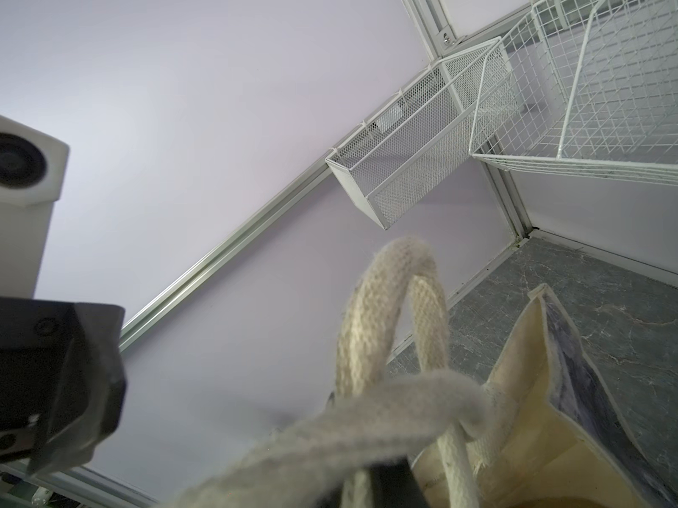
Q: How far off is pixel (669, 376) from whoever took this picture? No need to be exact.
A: 0.32 meters.
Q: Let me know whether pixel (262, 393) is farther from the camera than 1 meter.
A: No.
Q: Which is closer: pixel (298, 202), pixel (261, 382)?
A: Pixel (298, 202).
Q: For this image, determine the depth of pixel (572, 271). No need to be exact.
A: 0.49 meters.
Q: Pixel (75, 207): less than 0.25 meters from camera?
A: No.
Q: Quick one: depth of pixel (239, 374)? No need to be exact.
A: 0.62 meters.
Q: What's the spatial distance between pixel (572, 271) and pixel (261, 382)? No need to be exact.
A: 0.64 meters.
